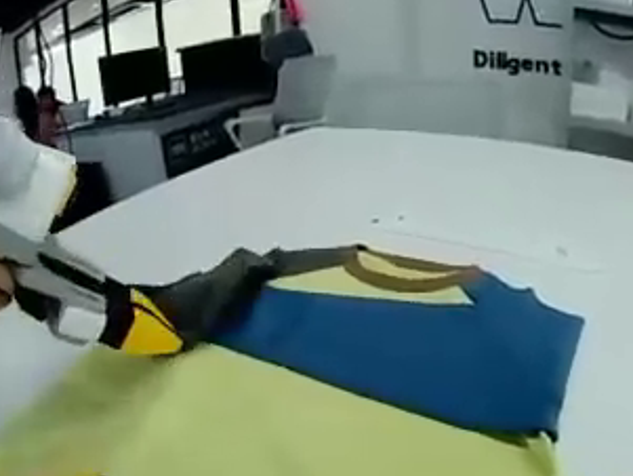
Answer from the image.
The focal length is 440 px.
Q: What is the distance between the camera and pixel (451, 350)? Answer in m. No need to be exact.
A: Around 0.30 metres
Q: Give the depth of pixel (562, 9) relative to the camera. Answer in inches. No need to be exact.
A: Around 79 inches
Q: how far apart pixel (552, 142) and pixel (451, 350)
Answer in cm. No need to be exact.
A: Around 247 centimetres
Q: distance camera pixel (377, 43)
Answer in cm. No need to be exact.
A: Around 242 centimetres
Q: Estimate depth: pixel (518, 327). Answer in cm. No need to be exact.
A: Around 32 centimetres
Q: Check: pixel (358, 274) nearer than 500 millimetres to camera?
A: Yes
